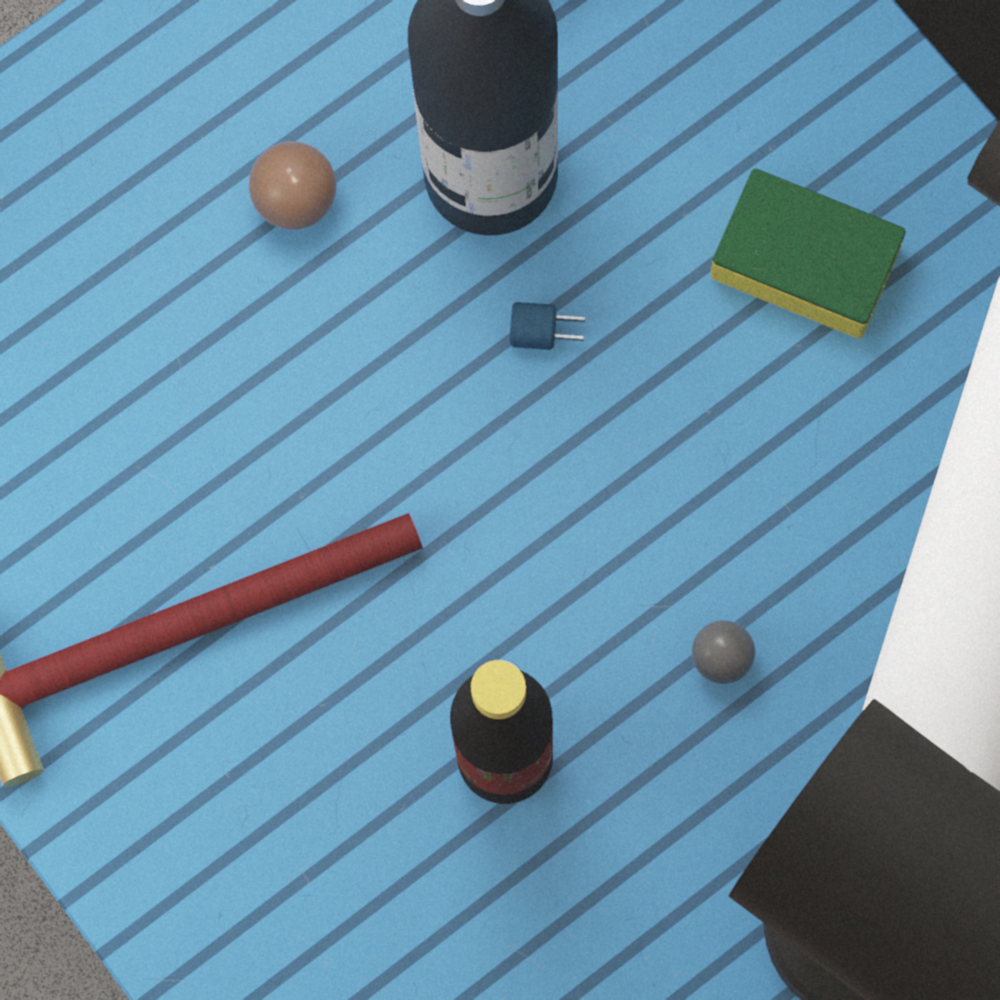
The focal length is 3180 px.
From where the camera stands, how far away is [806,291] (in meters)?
2.01

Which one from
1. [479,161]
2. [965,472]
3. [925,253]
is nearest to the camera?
[965,472]

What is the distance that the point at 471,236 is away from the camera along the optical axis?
206.7 centimetres

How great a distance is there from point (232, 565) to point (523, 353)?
23.2 cm

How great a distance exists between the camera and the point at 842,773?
3.752ft

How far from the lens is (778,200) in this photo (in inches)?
79.89

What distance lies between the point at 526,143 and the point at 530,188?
84mm

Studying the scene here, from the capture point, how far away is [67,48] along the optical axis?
2.10 m

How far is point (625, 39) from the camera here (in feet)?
6.88

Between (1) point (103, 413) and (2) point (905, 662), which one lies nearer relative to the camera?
(2) point (905, 662)

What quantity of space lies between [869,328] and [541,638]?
294 millimetres

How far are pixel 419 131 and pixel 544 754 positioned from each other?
0.40 metres

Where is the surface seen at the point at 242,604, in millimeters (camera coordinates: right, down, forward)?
(-161, 65, 1985)

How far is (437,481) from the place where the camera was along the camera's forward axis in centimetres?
202.7

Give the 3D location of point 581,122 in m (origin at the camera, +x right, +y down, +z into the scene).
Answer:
(0.054, -0.248, 2.085)

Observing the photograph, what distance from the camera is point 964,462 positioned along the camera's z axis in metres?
1.27

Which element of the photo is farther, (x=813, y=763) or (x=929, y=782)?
(x=813, y=763)

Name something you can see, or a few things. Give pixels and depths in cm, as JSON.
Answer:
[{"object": "sponge", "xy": [807, 253], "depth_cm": 202.0}, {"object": "plug", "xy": [537, 326], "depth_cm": 202.5}]
